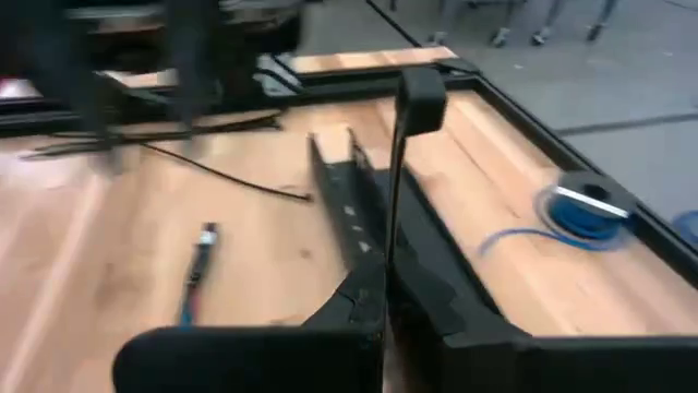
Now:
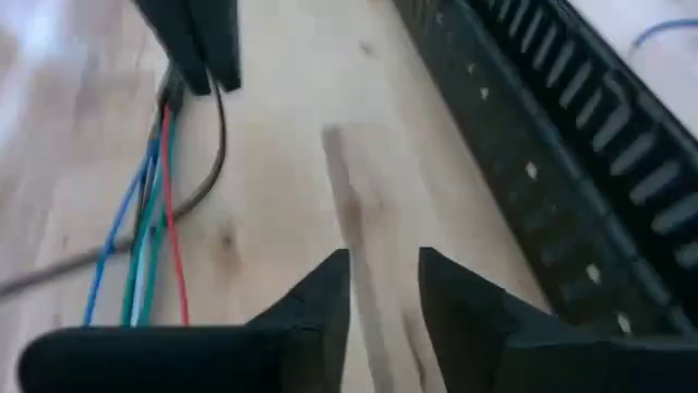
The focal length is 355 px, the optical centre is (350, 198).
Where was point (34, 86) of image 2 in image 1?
[54, 300]
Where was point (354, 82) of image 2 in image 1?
[286, 288]
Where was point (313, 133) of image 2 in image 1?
hidden
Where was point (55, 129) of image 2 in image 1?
[66, 336]
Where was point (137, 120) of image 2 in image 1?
[129, 326]
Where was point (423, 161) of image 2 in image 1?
hidden
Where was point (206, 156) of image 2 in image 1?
hidden
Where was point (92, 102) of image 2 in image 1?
[96, 311]
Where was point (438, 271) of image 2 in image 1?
on the gripper
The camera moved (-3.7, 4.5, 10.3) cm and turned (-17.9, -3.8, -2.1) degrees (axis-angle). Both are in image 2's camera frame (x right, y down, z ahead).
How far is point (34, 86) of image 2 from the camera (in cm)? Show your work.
Same point in image 1: (54, 300)
Lens distortion: small
Without the rotation = (54, 300) rotated by (17.9, 3.8, 2.1) degrees = (99, 175)
Shift in y = 175 - 86 = 89 px
Pixels from centre = 175 - 198 = -23 px
Depth = (focal length × move down - pixels from centre × move ahead) / shift = (355 × 4.5 - (-23) × 10.3) / 89 = (1597.5 - (-236.9)) / 89 = 1834.4 / 89 = 20.6 cm
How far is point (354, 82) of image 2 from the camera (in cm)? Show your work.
Same point in image 1: (286, 288)
Lens distortion: small
Without the rotation = (286, 288) rotated by (17.9, 3.8, 2.1) degrees = (311, 173)
Shift in y = 173 - 82 = 91 px
Pixels from centre = 173 - 198 = -25 px
Depth = (focal length × move down - pixels from centre × move ahead) / shift = (355 × 4.5 - (-25) × 10.3) / 91 = (1597.5 - (-257.5)) / 91 = 1855 / 91 = 20.4 cm
